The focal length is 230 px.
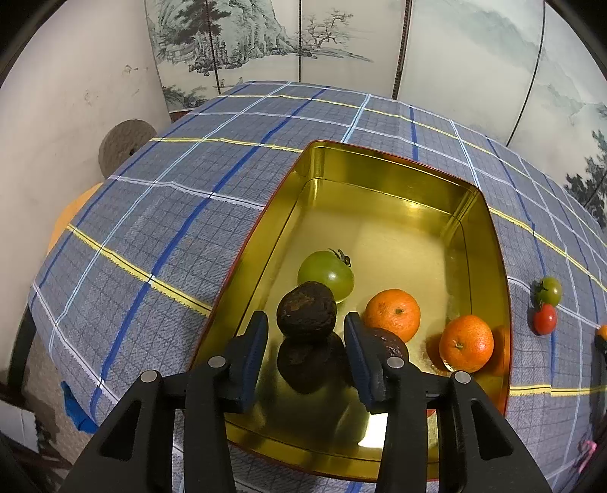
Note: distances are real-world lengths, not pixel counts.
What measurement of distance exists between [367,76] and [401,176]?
777mm

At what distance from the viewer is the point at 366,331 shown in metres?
0.10

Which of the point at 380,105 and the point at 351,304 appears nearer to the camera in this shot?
the point at 351,304

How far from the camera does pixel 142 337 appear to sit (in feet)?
0.47

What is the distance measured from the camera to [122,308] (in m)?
0.16

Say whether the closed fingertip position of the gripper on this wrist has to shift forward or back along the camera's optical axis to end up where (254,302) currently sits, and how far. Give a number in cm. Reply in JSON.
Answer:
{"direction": "forward", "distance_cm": 3.2}

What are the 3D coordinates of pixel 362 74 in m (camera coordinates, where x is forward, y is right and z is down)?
(0.672, 0.226, -0.703)

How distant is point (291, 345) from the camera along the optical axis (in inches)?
4.94

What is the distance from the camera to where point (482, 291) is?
0.481 ft

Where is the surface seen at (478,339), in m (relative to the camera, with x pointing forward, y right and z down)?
(0.108, 0.109, 0.051)

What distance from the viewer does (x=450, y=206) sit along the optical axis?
20.6 cm

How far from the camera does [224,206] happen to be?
219mm

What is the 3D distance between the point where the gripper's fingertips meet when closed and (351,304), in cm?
4.8

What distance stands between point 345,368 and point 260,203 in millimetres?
166

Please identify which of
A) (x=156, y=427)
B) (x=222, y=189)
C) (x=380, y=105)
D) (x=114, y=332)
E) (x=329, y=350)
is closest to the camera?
(x=156, y=427)

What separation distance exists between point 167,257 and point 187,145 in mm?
213

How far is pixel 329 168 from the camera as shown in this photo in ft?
0.72

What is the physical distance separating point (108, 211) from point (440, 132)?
1.866 feet

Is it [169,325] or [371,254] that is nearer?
[169,325]

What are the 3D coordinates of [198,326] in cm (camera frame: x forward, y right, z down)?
(15.3, -7.7, 5.1)

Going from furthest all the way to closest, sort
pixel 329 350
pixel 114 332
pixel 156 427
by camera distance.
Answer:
pixel 114 332, pixel 329 350, pixel 156 427

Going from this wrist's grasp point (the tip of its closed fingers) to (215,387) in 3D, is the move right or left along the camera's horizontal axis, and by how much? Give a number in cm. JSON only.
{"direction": "left", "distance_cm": 2.9}

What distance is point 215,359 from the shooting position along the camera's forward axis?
76 mm

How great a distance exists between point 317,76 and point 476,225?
99.9 centimetres

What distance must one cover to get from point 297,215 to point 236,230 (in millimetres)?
57

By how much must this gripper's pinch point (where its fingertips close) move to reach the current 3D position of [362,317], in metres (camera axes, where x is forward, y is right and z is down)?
(0.027, 0.042, 0.008)
